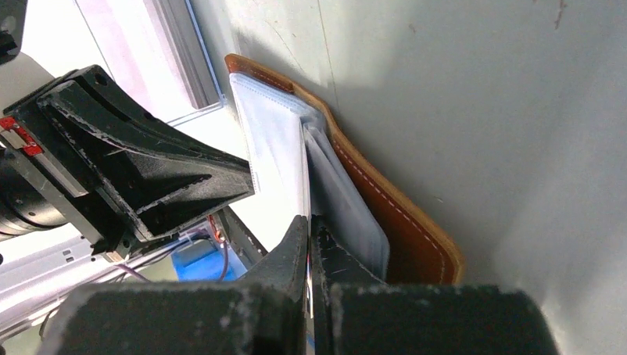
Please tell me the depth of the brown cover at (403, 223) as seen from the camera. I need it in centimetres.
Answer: 11.1 cm
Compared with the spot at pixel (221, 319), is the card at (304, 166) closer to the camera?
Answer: no
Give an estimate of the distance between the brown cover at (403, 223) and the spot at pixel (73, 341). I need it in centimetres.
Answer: 9.6 cm
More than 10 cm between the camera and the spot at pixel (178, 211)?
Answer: yes
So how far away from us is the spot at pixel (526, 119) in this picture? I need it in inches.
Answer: 2.7 in
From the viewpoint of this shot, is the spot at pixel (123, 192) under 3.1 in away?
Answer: no
